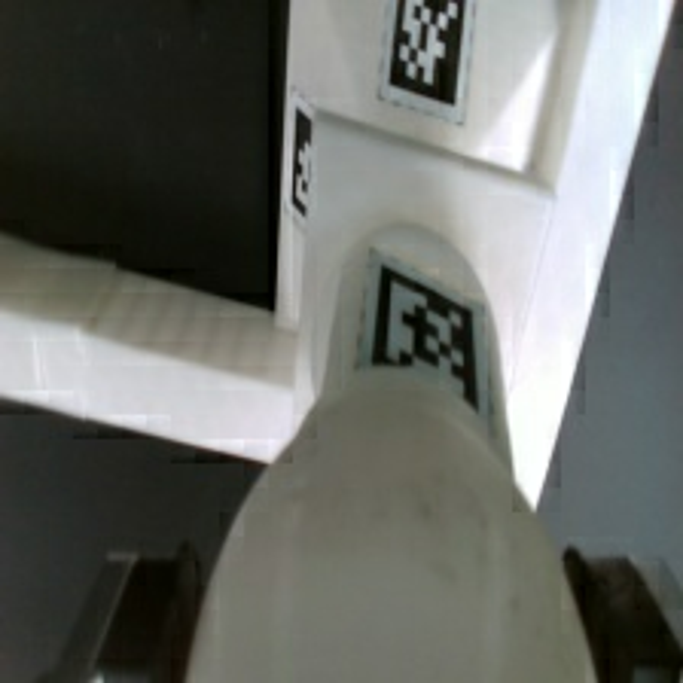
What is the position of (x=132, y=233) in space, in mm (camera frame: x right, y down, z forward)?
(-85, -23, 191)

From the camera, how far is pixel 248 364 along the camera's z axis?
0.177 metres

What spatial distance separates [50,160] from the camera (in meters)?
0.184

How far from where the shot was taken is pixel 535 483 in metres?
0.183

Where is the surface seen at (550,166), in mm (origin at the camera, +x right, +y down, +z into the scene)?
(64, -30, 153)

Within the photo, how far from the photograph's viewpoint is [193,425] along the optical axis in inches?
7.00

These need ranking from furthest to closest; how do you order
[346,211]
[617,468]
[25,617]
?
1. [25,617]
2. [617,468]
3. [346,211]

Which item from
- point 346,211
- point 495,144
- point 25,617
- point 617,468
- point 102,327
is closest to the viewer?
point 346,211

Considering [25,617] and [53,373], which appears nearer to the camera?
[53,373]

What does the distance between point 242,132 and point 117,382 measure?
0.223 feet

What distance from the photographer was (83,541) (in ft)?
0.786

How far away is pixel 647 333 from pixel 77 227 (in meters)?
0.229

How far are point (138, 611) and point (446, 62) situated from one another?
0.120m

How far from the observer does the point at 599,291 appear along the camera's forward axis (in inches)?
7.50

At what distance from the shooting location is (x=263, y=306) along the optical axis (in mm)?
198

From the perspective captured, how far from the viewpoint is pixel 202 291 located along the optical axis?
19.7cm

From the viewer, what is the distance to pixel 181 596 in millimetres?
88

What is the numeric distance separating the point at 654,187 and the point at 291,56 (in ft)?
0.442

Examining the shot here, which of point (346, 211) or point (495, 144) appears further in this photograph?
point (495, 144)

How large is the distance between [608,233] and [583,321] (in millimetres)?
18

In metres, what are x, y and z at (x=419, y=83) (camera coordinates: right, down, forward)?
(0.023, -0.044, 0.149)

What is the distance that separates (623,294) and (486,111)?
3.22 inches
